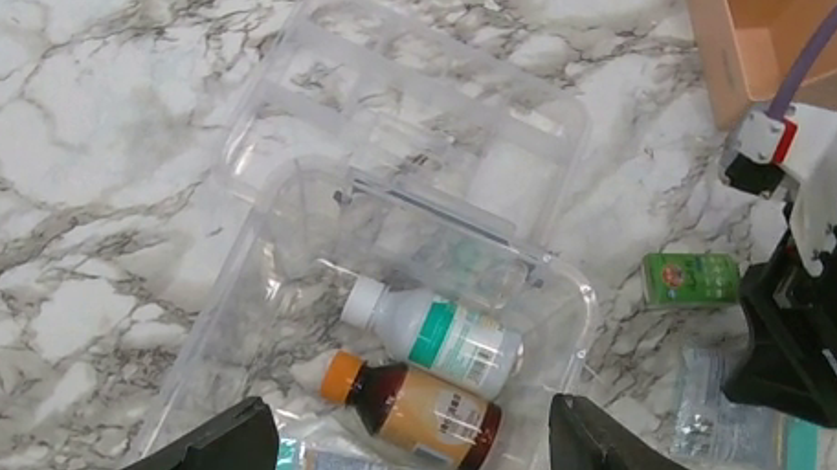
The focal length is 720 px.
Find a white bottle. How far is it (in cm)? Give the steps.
Pixel: (465, 347)
Opposite edges: (350, 297), (513, 368)
Apparent span = √((513 - 350)² + (368 - 297)²) = 178 px
Physical span ≈ 9.9 cm
Distance from the camera = focal length · physical span / apparent span = 720 · 9.9 / 178 = 40.0 cm
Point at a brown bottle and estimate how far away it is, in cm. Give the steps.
Pixel: (415, 412)
Opposite edges: (326, 371), (490, 445)
Apparent span = √((490 - 326)² + (445 - 371)²) = 180 px
Physical span ≈ 9.7 cm
Distance from the camera = focal length · physical span / apparent span = 720 · 9.7 / 180 = 38.8 cm
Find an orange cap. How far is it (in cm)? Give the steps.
Pixel: (342, 371)
Opposite edges: (330, 398), (350, 355)
Apparent span = √((350 - 330)² + (398 - 355)²) = 47 px
Physical span ≈ 2.6 cm
Distance from the camera = focal length · physical span / apparent span = 720 · 2.6 / 47 = 39.8 cm
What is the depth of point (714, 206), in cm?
49.6
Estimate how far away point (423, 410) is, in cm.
38.7
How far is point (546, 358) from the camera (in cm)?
37.6
